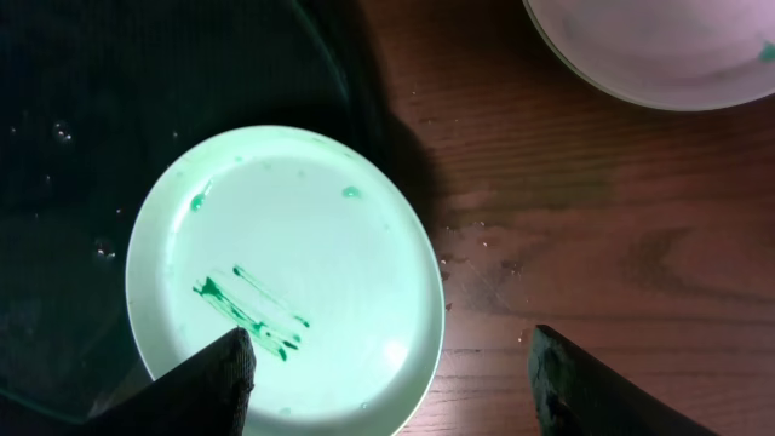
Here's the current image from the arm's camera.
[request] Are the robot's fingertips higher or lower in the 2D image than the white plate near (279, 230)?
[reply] lower
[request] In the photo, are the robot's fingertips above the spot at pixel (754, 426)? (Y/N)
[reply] Y
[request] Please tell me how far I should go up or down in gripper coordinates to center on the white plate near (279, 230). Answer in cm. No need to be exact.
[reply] 3 down
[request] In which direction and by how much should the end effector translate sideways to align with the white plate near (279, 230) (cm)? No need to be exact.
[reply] 6 to the left
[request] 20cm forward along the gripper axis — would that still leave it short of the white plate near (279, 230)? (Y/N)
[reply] N
